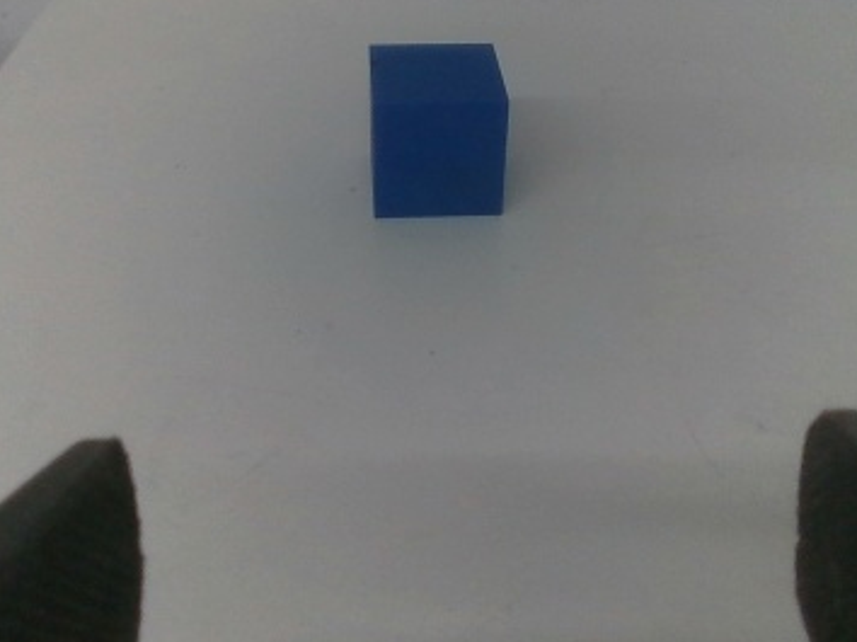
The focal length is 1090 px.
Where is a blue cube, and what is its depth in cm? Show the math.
Pixel: (439, 93)
Endpoints: (439, 44), (439, 214)
Apparent size = 214 - 44 = 170 px
True size ~ 6.8 cm
Distance = focal length * true size / apparent size = 1090 * 6.8 / 170 = 43.6 cm
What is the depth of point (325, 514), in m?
0.310
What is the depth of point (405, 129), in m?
0.407
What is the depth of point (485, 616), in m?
0.283
